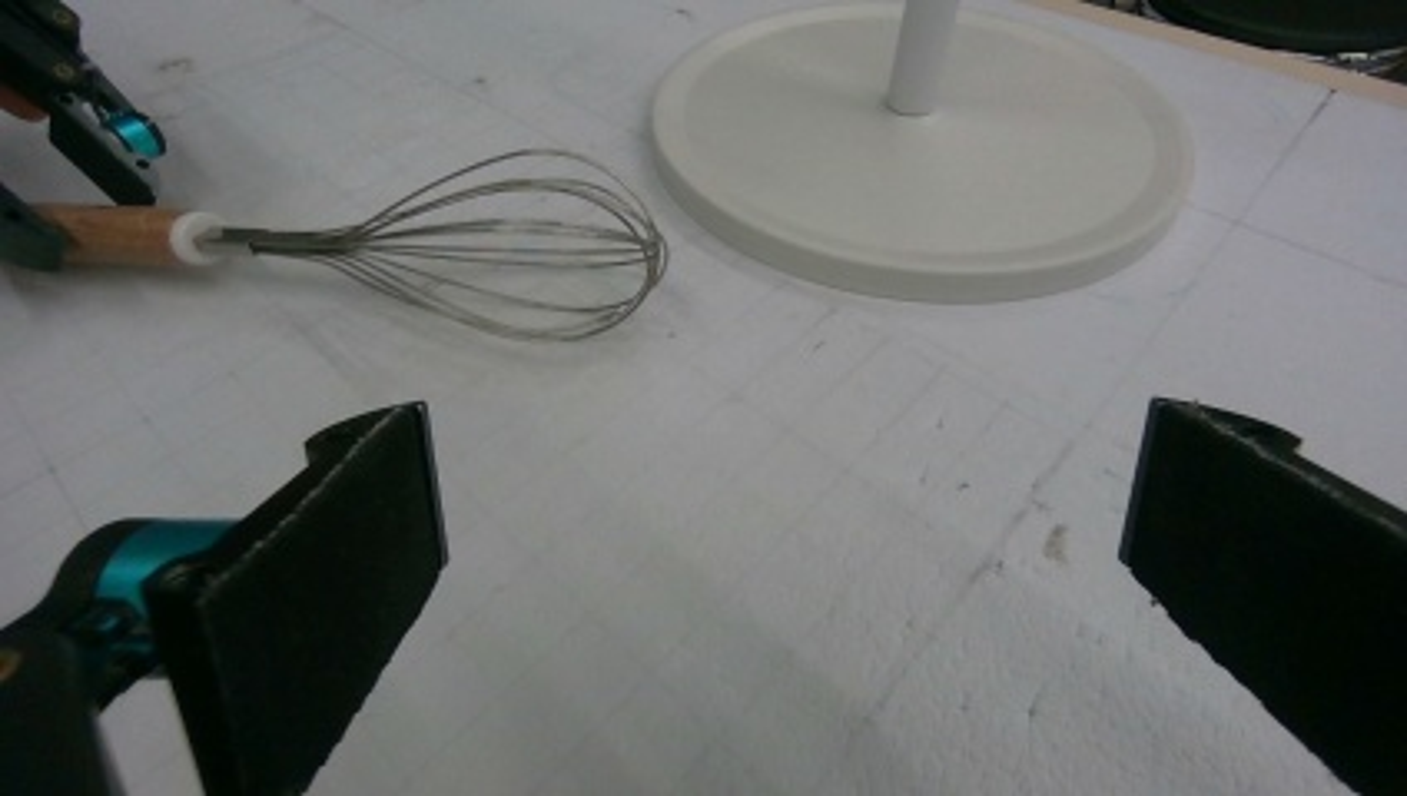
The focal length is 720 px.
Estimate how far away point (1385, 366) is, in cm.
20.8
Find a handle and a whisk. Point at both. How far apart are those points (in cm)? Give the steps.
Handle: pixel (121, 237), depth ~ 23.1 cm
Whisk: pixel (529, 257), depth ~ 24.8 cm
Offset across the image ~ 12.8 cm
Depth offset = 24.8 - 23.1 = 1.7 cm
Total distance = sqrt(offset across the image**2 + depth offset**2) = sqrt(12.8**2 + 1.7**2) = 12.9 cm
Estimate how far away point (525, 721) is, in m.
0.15
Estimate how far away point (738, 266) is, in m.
0.24
